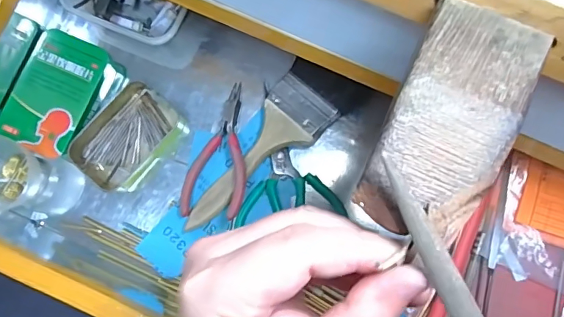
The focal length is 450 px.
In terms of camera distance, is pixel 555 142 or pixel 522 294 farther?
pixel 555 142

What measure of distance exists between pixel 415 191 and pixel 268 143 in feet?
0.756

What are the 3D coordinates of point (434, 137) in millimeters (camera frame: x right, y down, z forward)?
(57, -8, 170)

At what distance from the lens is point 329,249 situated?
0.553 feet

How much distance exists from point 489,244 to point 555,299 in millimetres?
68

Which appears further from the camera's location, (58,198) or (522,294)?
(58,198)

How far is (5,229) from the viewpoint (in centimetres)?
40.9

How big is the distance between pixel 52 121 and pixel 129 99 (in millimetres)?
68

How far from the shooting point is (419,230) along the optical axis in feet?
0.529

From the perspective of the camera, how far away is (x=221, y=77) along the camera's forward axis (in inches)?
16.77

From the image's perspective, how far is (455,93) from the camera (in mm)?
170

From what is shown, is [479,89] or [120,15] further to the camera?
[120,15]

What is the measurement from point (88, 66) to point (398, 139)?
1.059 ft

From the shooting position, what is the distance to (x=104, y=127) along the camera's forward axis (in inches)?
16.28

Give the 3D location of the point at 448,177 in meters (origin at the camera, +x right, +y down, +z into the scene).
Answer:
(0.062, 0.007, 0.168)

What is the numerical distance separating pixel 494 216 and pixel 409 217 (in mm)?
263

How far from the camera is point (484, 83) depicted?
170 mm

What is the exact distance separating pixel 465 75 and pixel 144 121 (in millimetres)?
314

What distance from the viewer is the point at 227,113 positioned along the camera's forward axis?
40.7 centimetres

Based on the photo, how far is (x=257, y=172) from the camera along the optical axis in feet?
1.315

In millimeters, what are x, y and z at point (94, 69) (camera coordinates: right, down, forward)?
(-165, -79, 400)

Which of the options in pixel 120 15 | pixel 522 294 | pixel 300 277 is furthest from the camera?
pixel 120 15

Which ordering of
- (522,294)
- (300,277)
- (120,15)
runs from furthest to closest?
(120,15)
(522,294)
(300,277)
